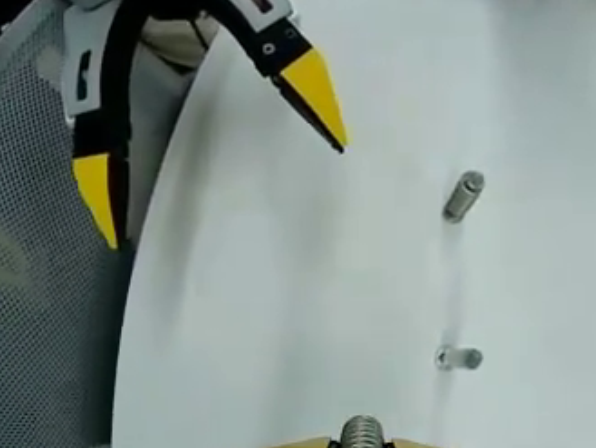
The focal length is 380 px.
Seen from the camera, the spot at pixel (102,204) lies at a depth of 7 inches.
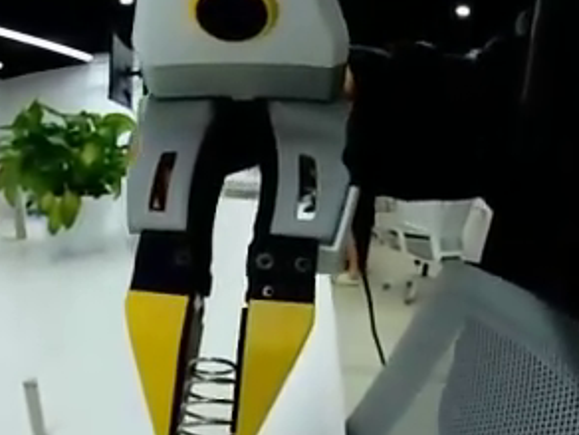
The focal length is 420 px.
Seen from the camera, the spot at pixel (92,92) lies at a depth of 220 inches.
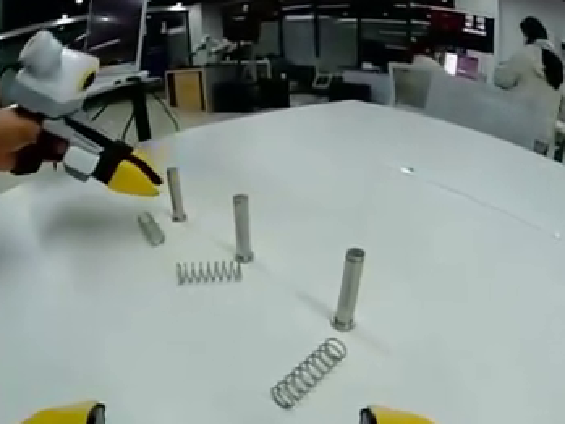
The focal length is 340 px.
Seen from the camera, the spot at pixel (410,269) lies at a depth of 11 inches.
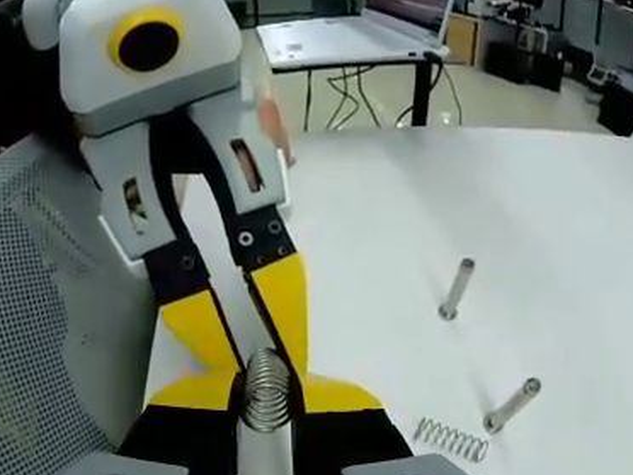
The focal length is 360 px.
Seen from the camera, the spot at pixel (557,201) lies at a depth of 17 inches.
